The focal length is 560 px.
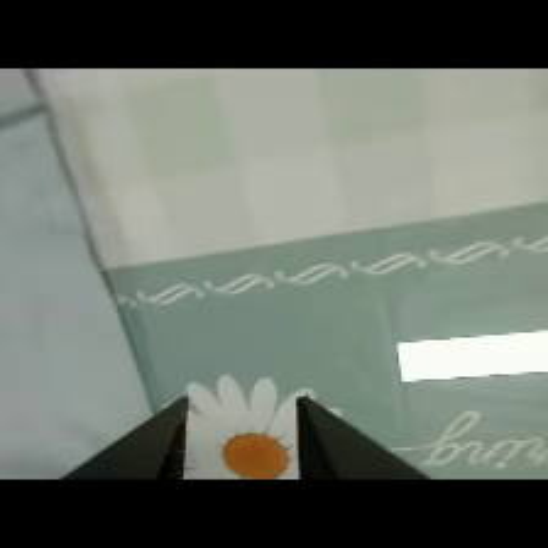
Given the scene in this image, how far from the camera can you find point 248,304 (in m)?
0.285

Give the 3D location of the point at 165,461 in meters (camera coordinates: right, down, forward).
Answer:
(-0.020, 0.043, 0.155)

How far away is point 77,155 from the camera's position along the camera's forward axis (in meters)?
0.255

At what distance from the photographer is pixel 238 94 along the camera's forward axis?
235 millimetres

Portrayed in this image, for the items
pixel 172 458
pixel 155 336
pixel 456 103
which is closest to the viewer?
pixel 172 458

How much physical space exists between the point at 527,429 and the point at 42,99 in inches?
11.50

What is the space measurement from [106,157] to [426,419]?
215 mm

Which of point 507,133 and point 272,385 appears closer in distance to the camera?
point 507,133

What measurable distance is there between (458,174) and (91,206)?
16.6 centimetres

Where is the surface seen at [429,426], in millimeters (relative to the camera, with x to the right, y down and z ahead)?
(105, 67, 309)

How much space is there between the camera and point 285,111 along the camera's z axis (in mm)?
235

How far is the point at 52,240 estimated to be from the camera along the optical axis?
27.8cm

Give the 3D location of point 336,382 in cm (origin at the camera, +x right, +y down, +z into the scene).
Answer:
(5.3, 4.2, 30.2)

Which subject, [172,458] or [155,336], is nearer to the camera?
[172,458]

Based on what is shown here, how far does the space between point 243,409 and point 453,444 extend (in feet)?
0.389

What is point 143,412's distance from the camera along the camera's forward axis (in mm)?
325

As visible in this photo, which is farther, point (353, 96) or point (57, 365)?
point (57, 365)

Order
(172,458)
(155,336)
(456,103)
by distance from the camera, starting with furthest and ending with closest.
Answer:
1. (155,336)
2. (456,103)
3. (172,458)

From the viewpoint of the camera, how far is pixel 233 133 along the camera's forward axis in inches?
9.55

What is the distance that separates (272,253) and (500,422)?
155 millimetres

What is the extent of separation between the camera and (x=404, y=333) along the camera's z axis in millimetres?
281

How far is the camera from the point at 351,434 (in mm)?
159

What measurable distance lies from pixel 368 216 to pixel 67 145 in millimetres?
139
